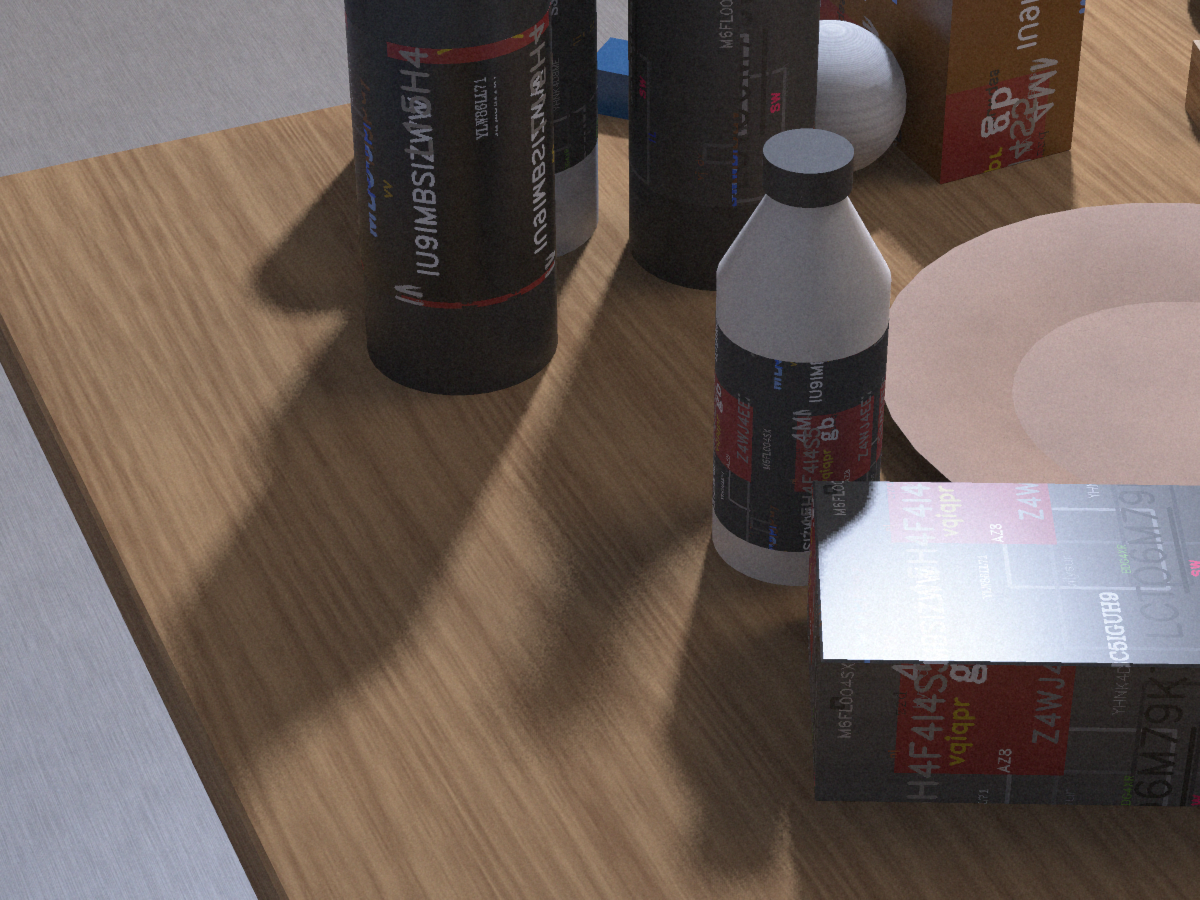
Quick check: width of the bottle located at (796,357)? Report lengths in millimetres.

Width-wise, the bottle located at (796,357) comes in at 58 millimetres.

how long is the bottle located at (796,357)
Report lengths in millimetres.

Judging from the image, the bottle located at (796,357) is about 165 millimetres long.

What depth would a depth sensor at the camera report for the bottle located at (796,357)? Report lengths in millimetres.

The image puts the bottle located at (796,357) at a depth of 960 millimetres.

